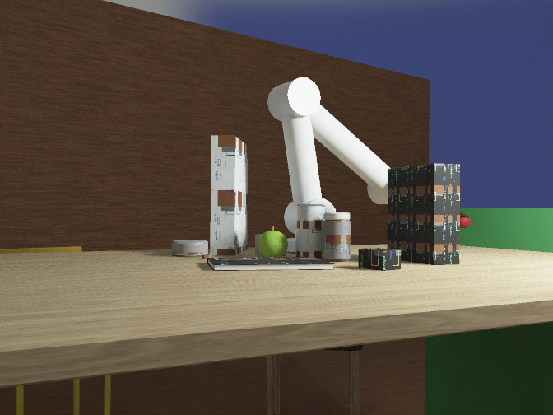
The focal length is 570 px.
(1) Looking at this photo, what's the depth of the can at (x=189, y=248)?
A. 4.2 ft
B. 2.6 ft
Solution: A
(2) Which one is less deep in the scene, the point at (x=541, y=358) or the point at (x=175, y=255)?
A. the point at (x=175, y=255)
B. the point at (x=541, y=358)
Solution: A
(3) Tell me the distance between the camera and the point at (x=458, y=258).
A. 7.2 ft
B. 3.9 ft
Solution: B
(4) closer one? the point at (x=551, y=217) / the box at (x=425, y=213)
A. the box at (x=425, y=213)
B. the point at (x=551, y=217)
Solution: A
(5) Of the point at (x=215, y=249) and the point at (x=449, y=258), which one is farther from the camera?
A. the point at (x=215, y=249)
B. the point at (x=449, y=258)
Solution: A
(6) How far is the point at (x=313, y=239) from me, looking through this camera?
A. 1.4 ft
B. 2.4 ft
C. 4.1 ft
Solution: C
